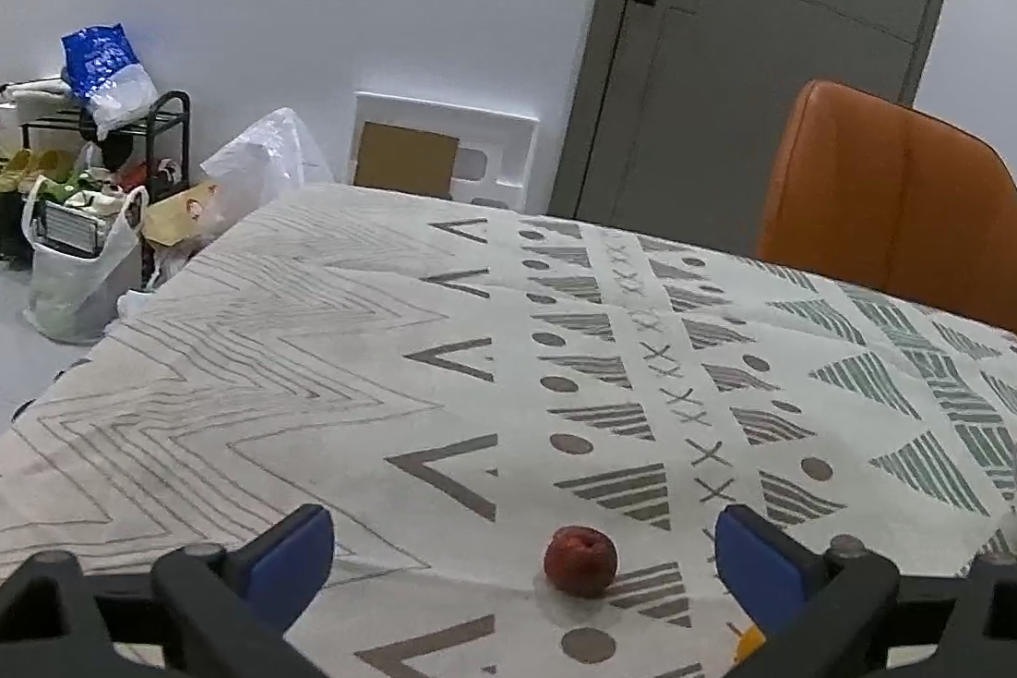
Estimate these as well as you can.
Planning a pinch grasp on the red fruit: how wide is it?
Answer:
Probably around 2.6 centimetres.
How far away from the viewer does the red fruit sit?
Answer:
Estimated at 22.5 centimetres.
